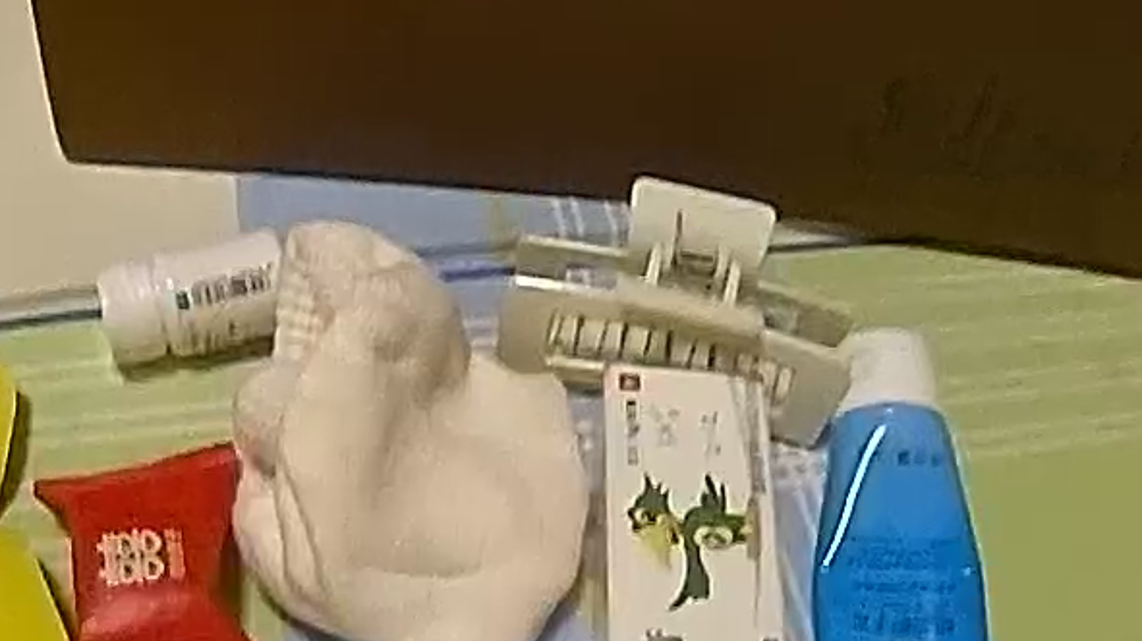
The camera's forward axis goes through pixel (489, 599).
Question: Estimate where the small white bottle is relative to the camera in 3D, returning x, y, z in mm with axes x right, y down, z forward.
Answer: (-61, -54, 347)

Question: so where's the red candy packet relative to the camera? x, y, z please, in mm, axes x right, y down, z forward.
Answer: (-64, 1, 311)

Question: Write the position of the pale plastic clip relative to the camera as x, y, z, in mm, using the axes x right, y down, z forward.
Answer: (57, -53, 329)

